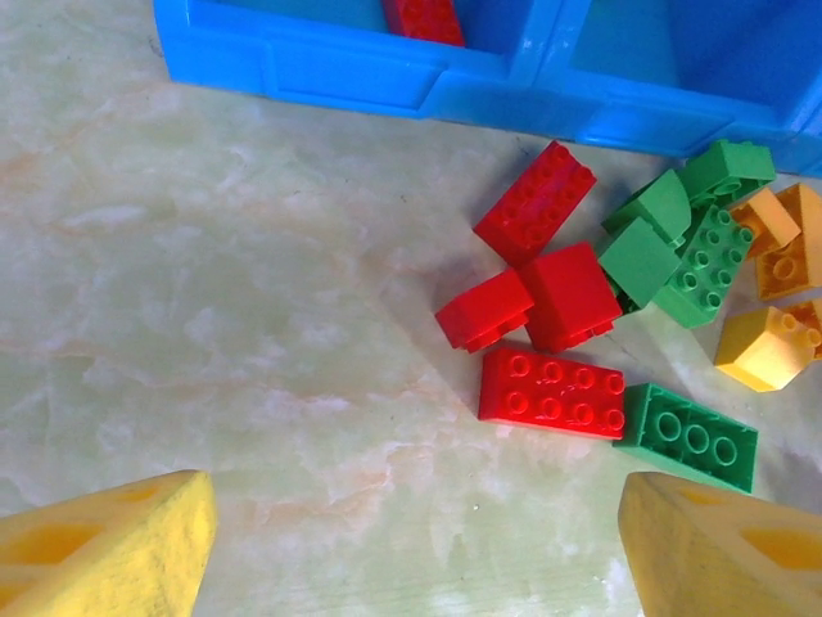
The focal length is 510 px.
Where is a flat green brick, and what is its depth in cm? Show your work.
Location: (687, 438)
Edge pixels: (625, 412), (755, 457)
Apparent size = √((755 - 625)² + (457 - 412)²) = 138 px
Actual size ≈ 6.8 cm
Depth = focal length · actual size / apparent size = 510 · 6.8 / 138 = 25.1 cm
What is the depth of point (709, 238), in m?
0.27
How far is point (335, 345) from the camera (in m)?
0.23
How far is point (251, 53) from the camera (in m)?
0.20
